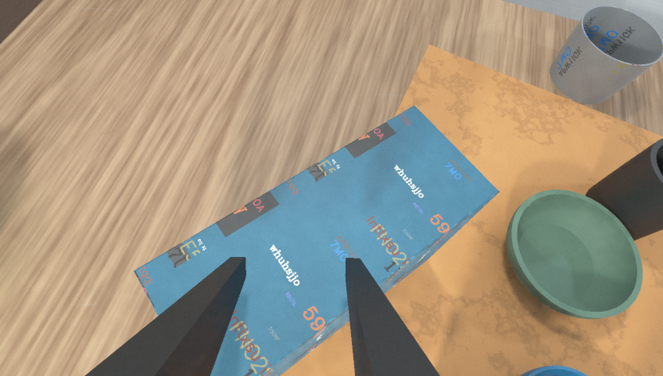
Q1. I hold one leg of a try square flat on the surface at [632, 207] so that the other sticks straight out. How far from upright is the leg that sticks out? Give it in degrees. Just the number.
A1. 89

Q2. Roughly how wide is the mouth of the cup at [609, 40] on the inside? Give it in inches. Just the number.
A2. 2.9

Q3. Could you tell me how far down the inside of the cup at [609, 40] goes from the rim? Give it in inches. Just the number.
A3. 2.3

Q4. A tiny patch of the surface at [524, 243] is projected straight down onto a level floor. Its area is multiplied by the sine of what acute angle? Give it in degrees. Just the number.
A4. 89

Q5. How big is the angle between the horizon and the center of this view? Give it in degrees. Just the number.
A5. 62

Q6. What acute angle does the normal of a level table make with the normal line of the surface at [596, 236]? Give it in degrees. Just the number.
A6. 47

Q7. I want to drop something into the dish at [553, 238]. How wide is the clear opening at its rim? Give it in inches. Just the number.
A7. 3.6

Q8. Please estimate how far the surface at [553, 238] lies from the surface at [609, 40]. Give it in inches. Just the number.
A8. 9.2

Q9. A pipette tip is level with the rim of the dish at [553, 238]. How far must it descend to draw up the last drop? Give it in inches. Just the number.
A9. 1.0

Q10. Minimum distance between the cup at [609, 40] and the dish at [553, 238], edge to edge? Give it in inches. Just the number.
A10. 5.1

